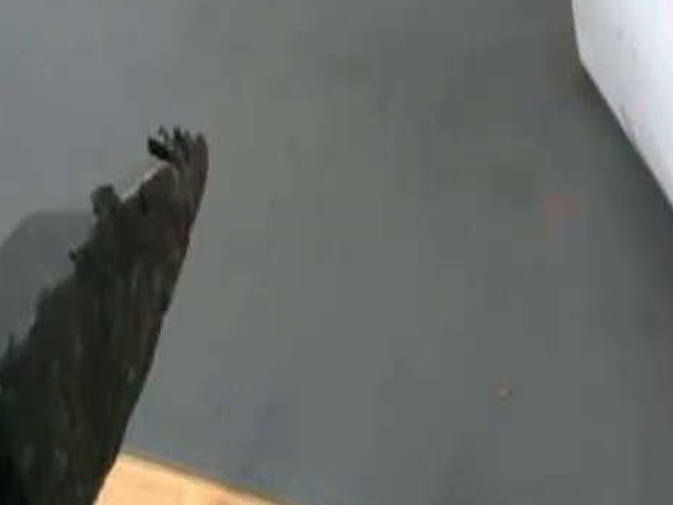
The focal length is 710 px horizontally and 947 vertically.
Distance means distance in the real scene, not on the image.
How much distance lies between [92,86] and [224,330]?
0.561 feet

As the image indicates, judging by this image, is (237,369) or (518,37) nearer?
(237,369)

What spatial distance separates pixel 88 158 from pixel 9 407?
0.260m

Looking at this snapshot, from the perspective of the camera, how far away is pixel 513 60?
0.375 m

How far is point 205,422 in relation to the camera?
22.5 cm

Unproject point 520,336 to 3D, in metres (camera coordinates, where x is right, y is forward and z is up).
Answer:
(0.063, 0.238, -0.021)

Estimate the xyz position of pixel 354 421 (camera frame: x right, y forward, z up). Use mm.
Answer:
(6, 220, -38)

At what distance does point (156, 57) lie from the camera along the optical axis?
39.5 cm

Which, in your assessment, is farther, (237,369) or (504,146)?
(504,146)

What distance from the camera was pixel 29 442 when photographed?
0.087m

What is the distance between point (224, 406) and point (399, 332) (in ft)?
0.193

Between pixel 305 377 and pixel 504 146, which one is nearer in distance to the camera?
pixel 305 377

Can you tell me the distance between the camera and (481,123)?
0.331m

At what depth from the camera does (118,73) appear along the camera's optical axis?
1.257 feet

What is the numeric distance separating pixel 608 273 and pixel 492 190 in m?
0.060

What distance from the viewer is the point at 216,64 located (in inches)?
15.22

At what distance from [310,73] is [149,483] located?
0.663ft

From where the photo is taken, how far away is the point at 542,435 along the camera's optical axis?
0.687ft

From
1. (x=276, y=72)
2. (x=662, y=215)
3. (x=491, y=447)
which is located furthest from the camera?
(x=276, y=72)

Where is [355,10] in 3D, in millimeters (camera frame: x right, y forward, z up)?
(12, 429, 111)

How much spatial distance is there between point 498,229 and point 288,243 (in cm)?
8.2

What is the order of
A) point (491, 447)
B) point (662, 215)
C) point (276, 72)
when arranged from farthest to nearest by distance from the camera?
point (276, 72)
point (662, 215)
point (491, 447)

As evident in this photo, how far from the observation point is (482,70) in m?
0.368
